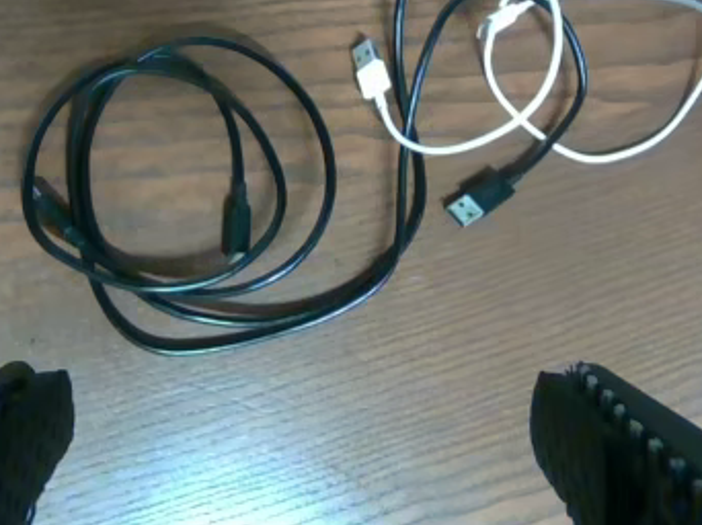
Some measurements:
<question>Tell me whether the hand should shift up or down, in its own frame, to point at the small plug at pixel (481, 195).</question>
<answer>Down</answer>
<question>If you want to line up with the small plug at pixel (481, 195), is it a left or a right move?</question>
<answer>Right</answer>
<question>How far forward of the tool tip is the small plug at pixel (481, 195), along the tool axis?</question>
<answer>About 21.1 centimeters</answer>
